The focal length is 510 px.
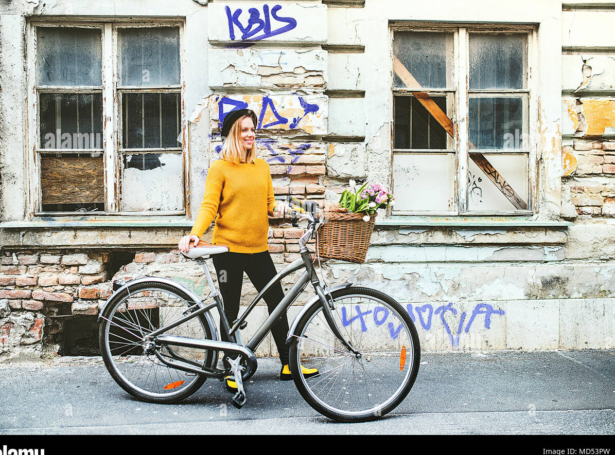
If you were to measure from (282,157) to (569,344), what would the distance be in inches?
120

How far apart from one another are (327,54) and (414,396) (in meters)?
2.84

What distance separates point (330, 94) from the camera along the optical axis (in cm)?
452

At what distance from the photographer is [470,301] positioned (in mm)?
4503

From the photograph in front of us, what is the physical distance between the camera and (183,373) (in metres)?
3.56

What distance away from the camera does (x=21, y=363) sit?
418cm

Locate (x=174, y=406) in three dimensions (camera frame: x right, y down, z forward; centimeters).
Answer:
(-86, 117, 327)

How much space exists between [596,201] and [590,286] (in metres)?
0.78

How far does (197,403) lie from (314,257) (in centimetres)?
126

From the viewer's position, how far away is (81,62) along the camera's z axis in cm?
446

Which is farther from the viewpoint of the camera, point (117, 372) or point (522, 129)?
point (522, 129)

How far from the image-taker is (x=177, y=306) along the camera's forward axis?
133 inches

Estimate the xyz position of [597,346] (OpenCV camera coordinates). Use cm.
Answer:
(259, 107, 456)

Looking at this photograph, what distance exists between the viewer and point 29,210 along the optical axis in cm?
434

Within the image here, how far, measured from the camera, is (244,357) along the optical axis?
3140 mm

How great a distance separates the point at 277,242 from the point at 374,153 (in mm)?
1186

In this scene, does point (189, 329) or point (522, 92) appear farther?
point (522, 92)

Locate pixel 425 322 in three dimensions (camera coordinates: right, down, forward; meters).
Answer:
(1.03, 0.83, 4.43)

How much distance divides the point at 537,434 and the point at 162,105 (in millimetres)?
3811

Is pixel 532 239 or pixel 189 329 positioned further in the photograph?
pixel 532 239

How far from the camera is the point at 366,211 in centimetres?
286
